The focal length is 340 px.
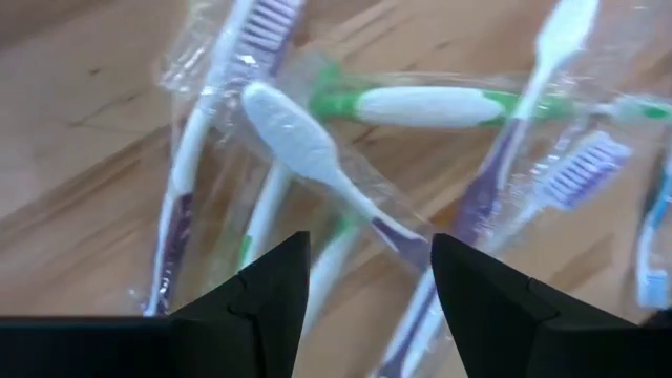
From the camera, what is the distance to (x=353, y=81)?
116 millimetres

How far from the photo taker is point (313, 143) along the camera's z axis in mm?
103

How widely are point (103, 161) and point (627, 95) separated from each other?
0.234m

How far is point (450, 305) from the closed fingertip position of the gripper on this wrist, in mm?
31

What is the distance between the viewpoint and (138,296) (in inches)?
4.50

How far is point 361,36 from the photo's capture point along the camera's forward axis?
0.112 meters

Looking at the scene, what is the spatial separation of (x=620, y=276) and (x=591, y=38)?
0.184 m

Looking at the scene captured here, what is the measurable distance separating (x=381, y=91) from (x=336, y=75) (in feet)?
0.053

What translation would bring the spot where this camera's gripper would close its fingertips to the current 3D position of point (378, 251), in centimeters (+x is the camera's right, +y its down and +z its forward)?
(0.7, 0.6, 3.1)

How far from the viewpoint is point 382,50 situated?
11.7 centimetres

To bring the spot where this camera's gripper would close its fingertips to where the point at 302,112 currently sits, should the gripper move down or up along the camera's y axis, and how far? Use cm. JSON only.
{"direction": "up", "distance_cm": 4.2}

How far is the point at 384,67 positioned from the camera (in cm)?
11.9

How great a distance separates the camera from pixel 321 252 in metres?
0.127

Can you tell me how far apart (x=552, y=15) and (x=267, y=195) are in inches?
5.41

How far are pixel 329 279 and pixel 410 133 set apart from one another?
64 mm

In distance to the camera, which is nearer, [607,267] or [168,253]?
[168,253]

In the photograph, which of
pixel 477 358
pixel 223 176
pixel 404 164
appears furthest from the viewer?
pixel 404 164

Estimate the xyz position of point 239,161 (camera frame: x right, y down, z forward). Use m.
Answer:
(-0.031, -0.010, 0.106)

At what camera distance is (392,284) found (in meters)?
0.151

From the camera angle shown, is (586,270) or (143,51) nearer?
(143,51)

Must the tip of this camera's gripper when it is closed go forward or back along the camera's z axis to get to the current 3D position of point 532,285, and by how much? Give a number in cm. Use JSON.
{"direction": "back", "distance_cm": 4.0}

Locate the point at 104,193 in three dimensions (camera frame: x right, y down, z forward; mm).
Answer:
(-69, 1, 100)

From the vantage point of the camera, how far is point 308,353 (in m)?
0.151

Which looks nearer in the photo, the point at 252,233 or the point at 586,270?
the point at 252,233

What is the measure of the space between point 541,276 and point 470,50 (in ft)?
0.491

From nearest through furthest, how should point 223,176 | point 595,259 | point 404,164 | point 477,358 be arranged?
1. point 477,358
2. point 223,176
3. point 404,164
4. point 595,259

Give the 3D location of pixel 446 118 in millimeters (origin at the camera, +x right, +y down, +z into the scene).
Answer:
(39, -27, 123)
